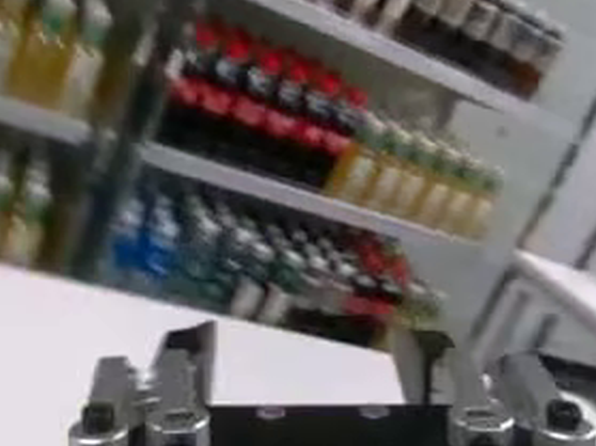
The spot at pixel (535, 39) to the spot at pixel (515, 148), how far?
A. 0.15 metres
B. 0.28 metres
=> B.
I want the depth gap: how far behind the spot at pixel (398, 73) is the spot at pixel (575, 372)?
A. 2.30 metres
B. 1.37 metres
=> B.
Checking: how far is the spot at pixel (535, 39) from my camera right now?
A. 1.62 metres
B. 3.24 metres
=> A.
What's the depth to the spot at pixel (208, 105)?
A. 0.95 metres
B. 1.36 metres
=> B.
please estimate depth for the spot at pixel (295, 321)
A. 0.72 metres
B. 1.08 metres
C. 2.40 metres
D. 1.61 metres
=> D.
Say the depth of the spot at pixel (515, 148).
A. 2.82 metres
B. 7.23 metres
C. 4.51 metres
D. 1.76 metres
=> D.
The spot at pixel (398, 73) from the spot at pixel (39, 5), distance?
A. 0.24 metres
B. 0.49 metres
C. 0.12 metres
D. 0.96 metres
=> D.
